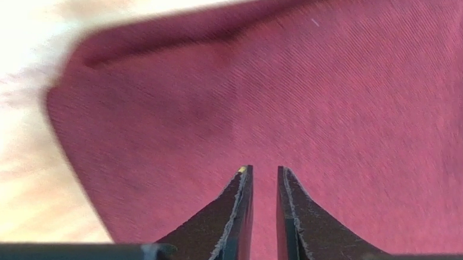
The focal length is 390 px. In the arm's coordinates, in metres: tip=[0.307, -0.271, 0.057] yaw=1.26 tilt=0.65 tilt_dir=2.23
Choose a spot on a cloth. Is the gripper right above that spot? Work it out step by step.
Cloth: pixel (345, 81)
Where the gripper would land: (228, 136)
Error right in the picture ≈ 0.064 m
Error up in the picture ≈ 0.022 m
Picture right, in the arm's axes = (cos(yaw), sin(yaw)) = (cos(1.26), sin(1.26)) = (0.306, 0.952)
Picture up, in the arm's axes = (-sin(yaw), cos(yaw)) = (-0.952, 0.306)
Move = error right * picture right + error up * picture up = 0.064 * (0.306, 0.952) + 0.022 * (-0.952, 0.306) = (-0.001, 0.068) m
Target = tip + move = (0.307, -0.271) + (-0.001, 0.068) = (0.306, -0.203) m
Distance to move = sqrt((-0.001)^2 + 0.068^2) = 0.068 m
Lined up (within 0.02 m)? 0.068 >= 0.02, so no
